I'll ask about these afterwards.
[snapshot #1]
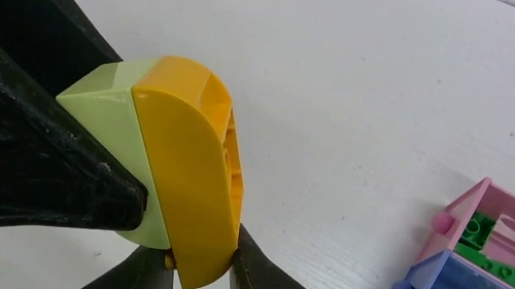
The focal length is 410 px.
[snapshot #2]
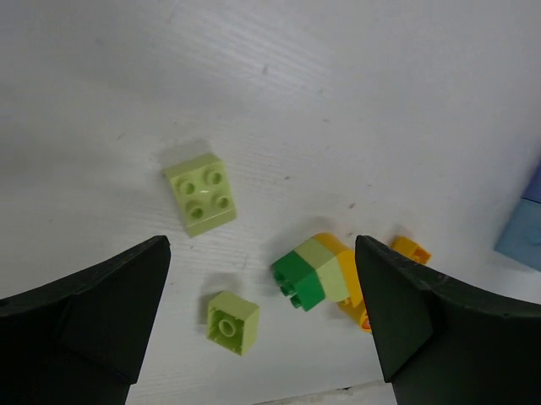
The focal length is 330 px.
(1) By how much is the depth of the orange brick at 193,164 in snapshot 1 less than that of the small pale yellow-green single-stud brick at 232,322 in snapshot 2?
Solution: 4.7in
